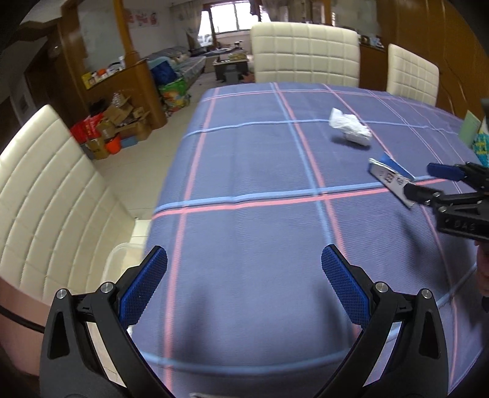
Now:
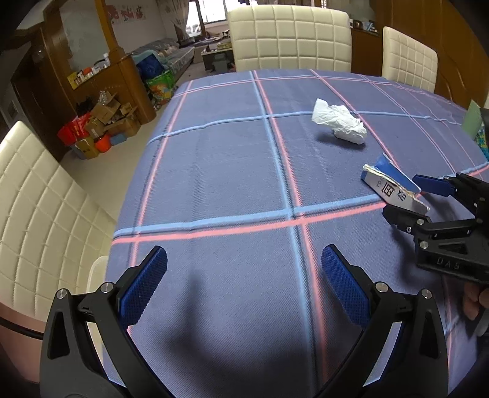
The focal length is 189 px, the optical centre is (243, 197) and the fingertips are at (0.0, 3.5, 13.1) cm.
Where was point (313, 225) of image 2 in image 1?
[334, 200]
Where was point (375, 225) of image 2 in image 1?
[381, 204]
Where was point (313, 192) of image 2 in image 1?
[332, 178]
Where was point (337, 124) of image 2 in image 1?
[349, 128]
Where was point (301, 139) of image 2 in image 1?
[320, 140]
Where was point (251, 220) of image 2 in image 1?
[285, 196]
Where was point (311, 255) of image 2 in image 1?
[334, 221]
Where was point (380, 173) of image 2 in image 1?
[382, 164]
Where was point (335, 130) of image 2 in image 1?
[347, 134]
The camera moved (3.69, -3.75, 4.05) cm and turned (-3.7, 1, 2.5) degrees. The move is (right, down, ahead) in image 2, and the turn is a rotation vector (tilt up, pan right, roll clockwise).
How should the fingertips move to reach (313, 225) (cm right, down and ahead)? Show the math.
In image 1: (334, 200)
Lens distortion: small
Corrected for the turn = (334, 200) rotated by (3.7, -1, -2.5) degrees = (330, 184)
Parallax in y = 184 - 225 = -41 px
Pixels from centre = 184 - 197 = -13 px
Depth = (focal length * move down - pixels from centre * move ahead) / parallax = (189 * (-3.75) - (-13) * 4.05) / (-41) = (-708.75 - (-52.65)) / (-41) = -656.1 / (-41) = 16.0 cm
Right of the camera ≈ 6.2 cm
Down from the camera ≈ 2.5 cm
From the fingertips = (right, down, depth) - fingertips = (6.2, 2.5, 16.0) - (0.0, 3.5, 13.1) = (6.2, -1.0, 2.9) cm
Would the fingertips close on that exact spot? no
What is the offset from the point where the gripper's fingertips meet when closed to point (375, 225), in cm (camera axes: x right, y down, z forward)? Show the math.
In image 1: (381, 204)
Lens distortion: too large to triangulate
Depth ≈ 14.6 cm
Right of the camera ≈ 12.4 cm
Down from the camera ≈ 2.7 cm
From the fingertips = (right, down, depth) - fingertips = (12.4, 2.7, 14.6) - (0.0, 3.5, 13.1) = (12.4, -0.8, 1.5) cm
Would the fingertips close on that exact spot? no
